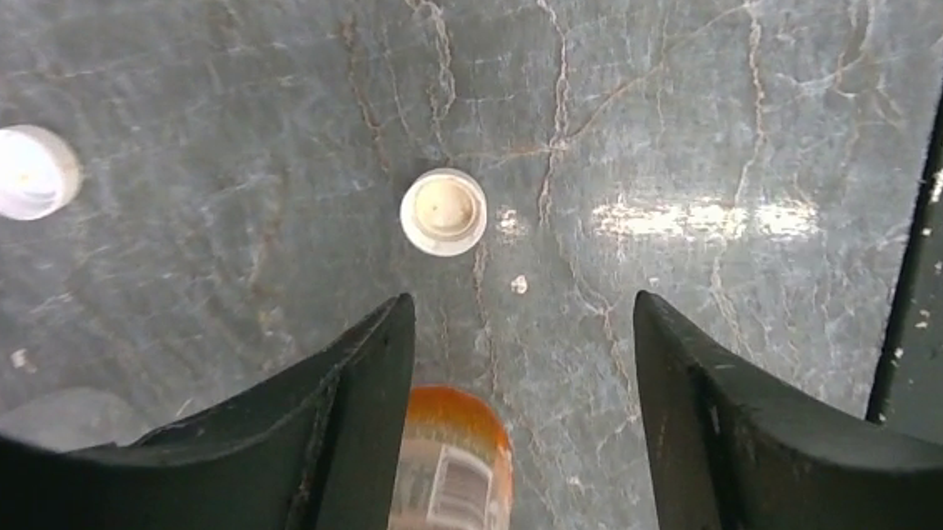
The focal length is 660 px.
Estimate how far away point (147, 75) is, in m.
0.23
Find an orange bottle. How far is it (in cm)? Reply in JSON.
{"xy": [442, 529], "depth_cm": 20.4}
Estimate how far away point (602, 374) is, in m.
0.27
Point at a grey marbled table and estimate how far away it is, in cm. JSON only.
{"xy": [738, 37], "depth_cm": 22.5}
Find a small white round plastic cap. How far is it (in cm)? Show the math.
Pixel: (444, 212)
Edge pixels: (400, 211), (487, 211)
Size in the image = 487 - 400 = 87 px
Actual size ≈ 3.1 cm
Depth = focal length × actual size / size in the image = 660 × 3.1 / 87 = 23.5 cm
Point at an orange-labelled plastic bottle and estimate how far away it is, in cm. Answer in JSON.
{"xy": [442, 495], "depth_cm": 21.3}
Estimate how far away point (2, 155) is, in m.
0.23
